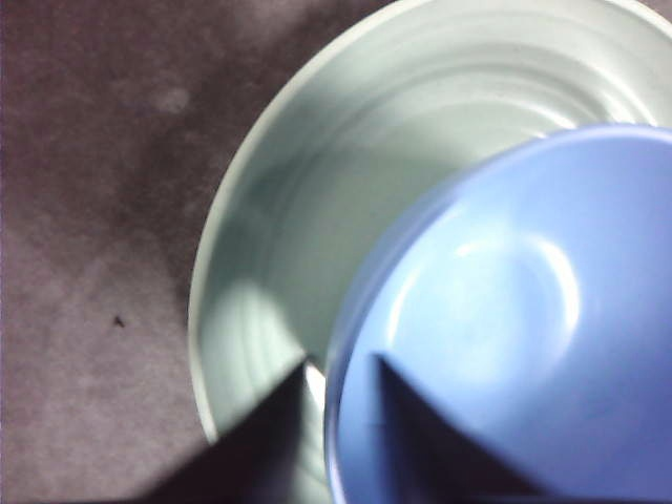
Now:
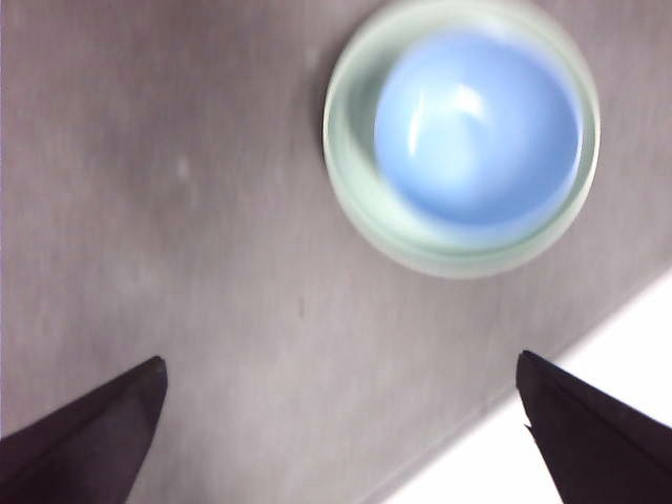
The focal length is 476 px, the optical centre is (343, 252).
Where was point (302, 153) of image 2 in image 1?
[143, 336]
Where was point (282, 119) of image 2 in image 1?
[90, 257]
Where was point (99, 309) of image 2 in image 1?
out of view
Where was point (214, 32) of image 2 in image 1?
out of view
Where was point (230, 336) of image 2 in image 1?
out of view
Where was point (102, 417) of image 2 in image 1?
on the gripper
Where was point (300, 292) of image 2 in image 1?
out of view
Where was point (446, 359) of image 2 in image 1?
out of view
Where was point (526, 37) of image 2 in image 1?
[647, 105]
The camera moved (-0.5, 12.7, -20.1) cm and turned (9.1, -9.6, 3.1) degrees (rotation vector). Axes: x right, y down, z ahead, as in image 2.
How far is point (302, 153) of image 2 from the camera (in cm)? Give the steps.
Same point in image 1: (143, 336)
Lens distortion: small
With the camera's turn undone = (143, 336) rotated by (-9.1, 9.6, -3.1) degrees = (232, 419)
Shift in y = 419 - 153 = 266 px
Pixels from centre = 419 - 252 = 167 px
Depth = (focal length * move down - pixels from centre * move ahead) / shift = (476 * 12.7 - 167 * (-20.1)) / 266 = (6045.2 - (-3356.7)) / 266 = 9401.9 / 266 = 35.3 cm
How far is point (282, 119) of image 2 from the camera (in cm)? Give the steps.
Same point in image 1: (90, 257)
Lens distortion: small
With the camera's turn undone = (90, 257) rotated by (-9.1, 9.6, -3.1) degrees = (184, 341)
Shift in y = 341 - 119 = 222 px
Pixels from centre = 341 - 252 = 89 px
Depth = (focal length * move down - pixels from centre * move ahead) / shift = (476 * 12.7 - 89 * (-20.1)) / 222 = (6045.2 - (-1788.9)) / 222 = 7834.1 / 222 = 35.3 cm
